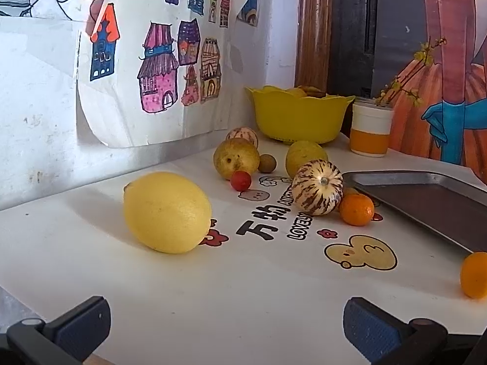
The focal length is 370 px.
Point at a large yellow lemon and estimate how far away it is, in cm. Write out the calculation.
Location: (167, 211)
Opposite edges: (123, 208), (211, 216)
Size in pixels = √((211 − 123)² + (216 − 208)²) = 88 px
Actual size ≈ 5.9 cm
Distance from the camera = focal length × actual size / size in pixels = 370 × 5.9 / 88 = 24.8 cm
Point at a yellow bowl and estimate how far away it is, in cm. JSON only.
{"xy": [291, 117], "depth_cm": 62.6}
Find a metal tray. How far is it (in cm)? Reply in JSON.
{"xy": [471, 217], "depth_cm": 35.8}
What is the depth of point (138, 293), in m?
0.205
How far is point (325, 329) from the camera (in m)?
0.188
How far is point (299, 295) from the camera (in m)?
0.218
